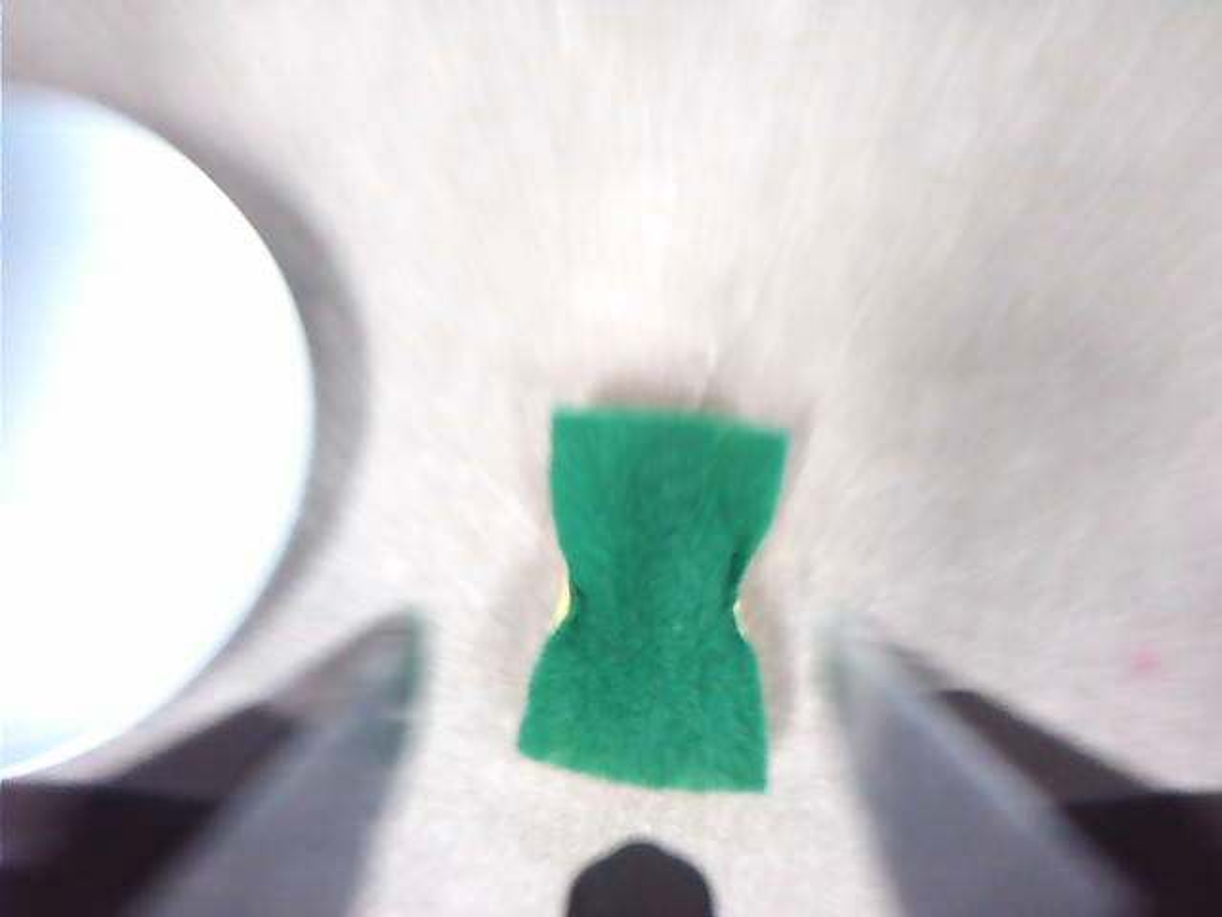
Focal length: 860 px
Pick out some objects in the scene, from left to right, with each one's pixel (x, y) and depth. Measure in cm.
1. white plate: [155, 447]; 26.8 cm
2. green sponge: [648, 675]; 23.9 cm

